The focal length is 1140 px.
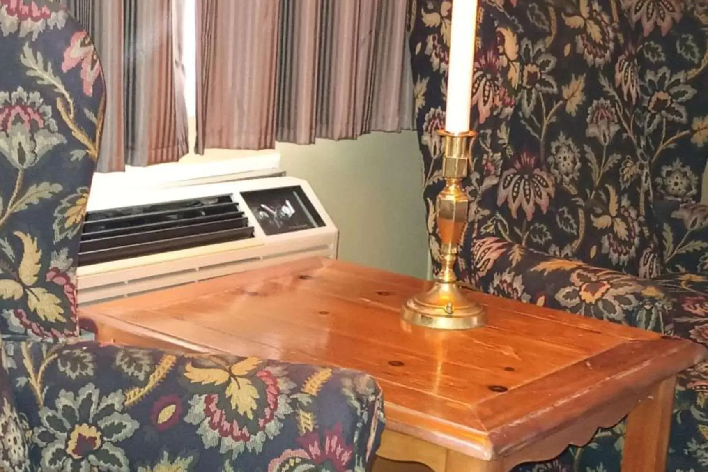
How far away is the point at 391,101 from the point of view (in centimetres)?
239

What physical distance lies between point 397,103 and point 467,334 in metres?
0.94

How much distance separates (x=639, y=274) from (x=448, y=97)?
98 cm

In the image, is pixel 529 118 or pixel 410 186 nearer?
pixel 529 118

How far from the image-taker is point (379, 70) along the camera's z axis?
2.37m

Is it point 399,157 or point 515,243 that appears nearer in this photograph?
point 515,243

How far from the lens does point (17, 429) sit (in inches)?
49.7

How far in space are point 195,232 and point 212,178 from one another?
0.58 feet

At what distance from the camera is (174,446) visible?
122 cm

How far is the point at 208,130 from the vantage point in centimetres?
201

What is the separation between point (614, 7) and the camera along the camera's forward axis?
93.4 inches

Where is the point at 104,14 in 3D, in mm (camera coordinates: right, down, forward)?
(-386, -342, 1754)

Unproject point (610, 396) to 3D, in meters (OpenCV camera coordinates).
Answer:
(0.31, 0.19, 1.39)

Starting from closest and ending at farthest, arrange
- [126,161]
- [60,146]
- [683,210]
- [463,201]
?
[60,146] < [463,201] < [126,161] < [683,210]

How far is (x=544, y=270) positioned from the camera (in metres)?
1.78

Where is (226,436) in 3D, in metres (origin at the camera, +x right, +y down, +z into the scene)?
(-0.13, 0.21, 1.20)

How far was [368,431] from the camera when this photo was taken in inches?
46.7

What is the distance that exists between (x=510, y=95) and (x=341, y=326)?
0.67 m

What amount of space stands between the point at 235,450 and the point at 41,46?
0.51m

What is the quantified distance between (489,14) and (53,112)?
0.97 meters

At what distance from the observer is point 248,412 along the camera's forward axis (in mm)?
1196

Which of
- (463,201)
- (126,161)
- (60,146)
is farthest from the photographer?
(126,161)

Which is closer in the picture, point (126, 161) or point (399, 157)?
point (126, 161)
